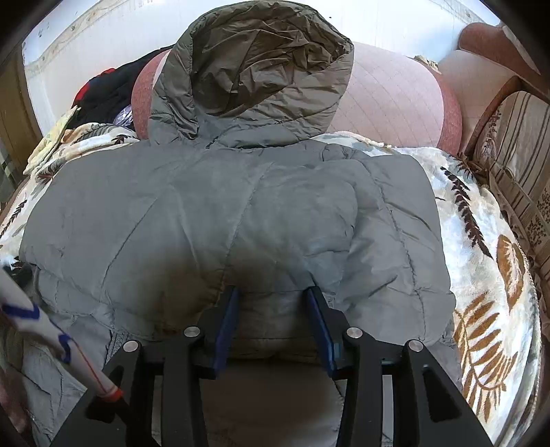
1. Point to a pink cushion, then give the depth in mm. (Use "not visible" if it's out of view.)
(388, 96), 288 millimeters
2. Given the spot at (220, 311) and the spot at (226, 86), return the one farther from the camera.
the spot at (226, 86)
3. What's the depth of the spot at (429, 238) in this frame?
133 millimeters
